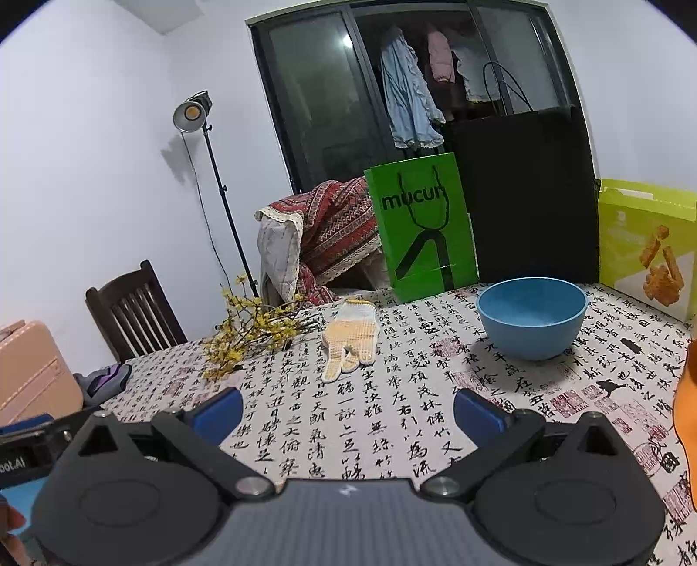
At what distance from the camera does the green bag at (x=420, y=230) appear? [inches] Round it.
23
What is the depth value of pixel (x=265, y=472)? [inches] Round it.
12
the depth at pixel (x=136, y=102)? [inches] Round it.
44
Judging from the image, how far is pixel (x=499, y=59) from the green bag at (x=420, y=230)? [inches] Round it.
86
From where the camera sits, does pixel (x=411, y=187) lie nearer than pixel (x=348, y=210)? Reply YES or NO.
YES
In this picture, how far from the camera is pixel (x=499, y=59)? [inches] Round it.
63
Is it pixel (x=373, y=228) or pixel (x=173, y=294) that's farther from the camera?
pixel (x=173, y=294)
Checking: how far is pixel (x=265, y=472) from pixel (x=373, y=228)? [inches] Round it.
38
